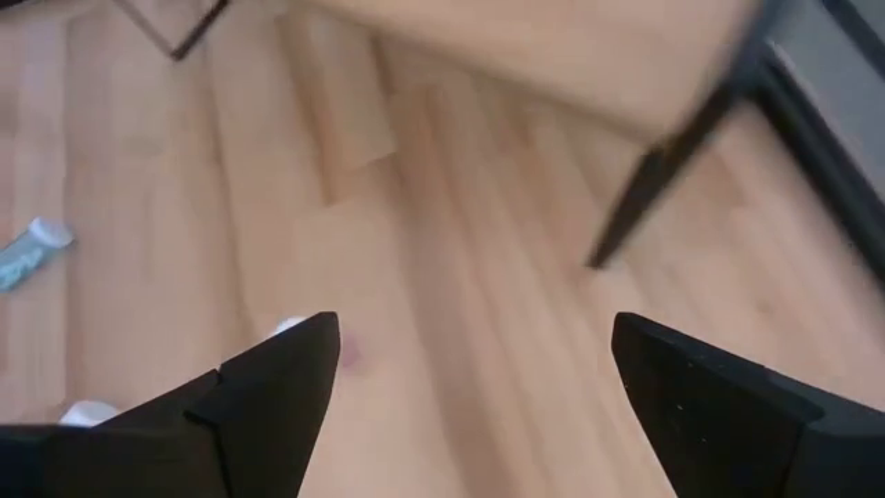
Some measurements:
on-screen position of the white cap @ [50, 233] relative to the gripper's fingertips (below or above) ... above
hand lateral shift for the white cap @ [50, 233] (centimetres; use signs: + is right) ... -30
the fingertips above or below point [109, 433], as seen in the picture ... above
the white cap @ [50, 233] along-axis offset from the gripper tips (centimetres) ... 22
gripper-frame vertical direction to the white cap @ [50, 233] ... down
